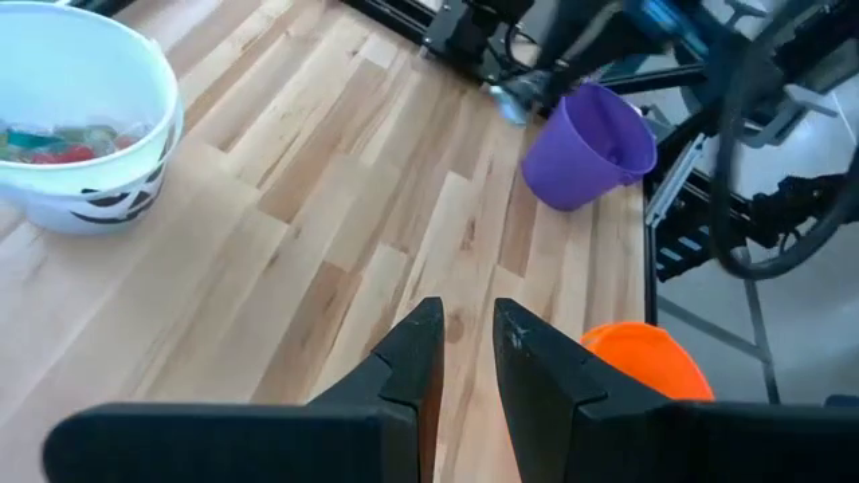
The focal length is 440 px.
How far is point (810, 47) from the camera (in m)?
0.514
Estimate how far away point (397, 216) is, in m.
0.494
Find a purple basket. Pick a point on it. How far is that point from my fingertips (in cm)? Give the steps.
Where the fingertips would meet: at (472, 320), depth ≈ 11.0 cm
Purple basket: at (592, 153), depth ≈ 50.8 cm
Forward = object depth - fingertip depth = 50.8 - 11.0 = 39.8 cm
Right of the fingertips ≈ 17.8 cm
Down from the fingertips ≈ -12.6 cm
Distance = √(forward² + right² + down²) = √(39.8² + 17.8² + (-12.6)²) = 45.4 cm
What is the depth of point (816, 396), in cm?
197.8
